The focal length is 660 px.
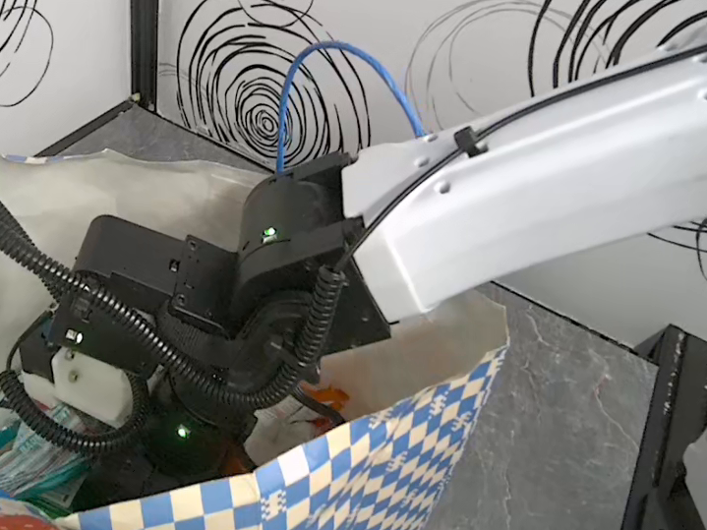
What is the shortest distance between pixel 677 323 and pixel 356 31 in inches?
17.77

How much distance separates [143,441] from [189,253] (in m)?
0.11

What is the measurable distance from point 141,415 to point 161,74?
70.7 cm

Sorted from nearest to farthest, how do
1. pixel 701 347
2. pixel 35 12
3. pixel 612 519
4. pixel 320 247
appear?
pixel 320 247
pixel 612 519
pixel 35 12
pixel 701 347

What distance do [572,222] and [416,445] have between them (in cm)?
12.5

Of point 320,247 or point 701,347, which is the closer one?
point 320,247

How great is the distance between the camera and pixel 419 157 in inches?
11.64

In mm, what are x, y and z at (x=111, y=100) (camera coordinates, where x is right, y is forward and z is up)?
(-361, 910, 227)

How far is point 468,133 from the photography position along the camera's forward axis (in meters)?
0.29

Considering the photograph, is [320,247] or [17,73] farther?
[17,73]

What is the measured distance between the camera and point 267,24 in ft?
2.69

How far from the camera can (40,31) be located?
738mm

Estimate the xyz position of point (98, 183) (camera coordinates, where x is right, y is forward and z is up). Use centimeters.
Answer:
(-16.2, 39.1, 4.8)

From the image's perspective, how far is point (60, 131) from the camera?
0.84 metres

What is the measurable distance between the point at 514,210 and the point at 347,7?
0.55 m

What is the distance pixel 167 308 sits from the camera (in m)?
0.31

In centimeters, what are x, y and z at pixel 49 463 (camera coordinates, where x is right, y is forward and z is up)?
(-18.9, 38.7, -11.5)

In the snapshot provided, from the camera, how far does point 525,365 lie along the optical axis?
2.366ft

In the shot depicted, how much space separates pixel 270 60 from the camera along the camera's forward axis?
0.85m

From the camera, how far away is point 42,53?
753 millimetres

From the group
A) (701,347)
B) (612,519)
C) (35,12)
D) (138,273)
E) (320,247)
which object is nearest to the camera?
(320,247)

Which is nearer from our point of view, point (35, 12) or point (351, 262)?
point (351, 262)
